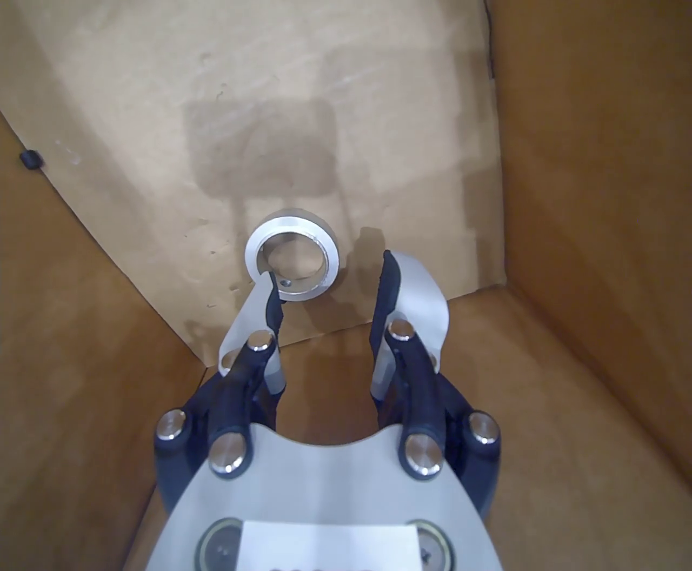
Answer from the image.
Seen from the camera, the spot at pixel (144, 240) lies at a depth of 5.5 inches.
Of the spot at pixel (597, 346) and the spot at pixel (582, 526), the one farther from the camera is the spot at pixel (597, 346).
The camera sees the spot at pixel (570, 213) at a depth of 3.4 inches.
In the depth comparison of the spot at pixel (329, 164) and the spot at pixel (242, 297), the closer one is the spot at pixel (329, 164).
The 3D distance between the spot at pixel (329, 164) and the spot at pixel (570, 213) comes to 3.9 inches.
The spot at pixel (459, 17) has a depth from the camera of 3.6 inches.
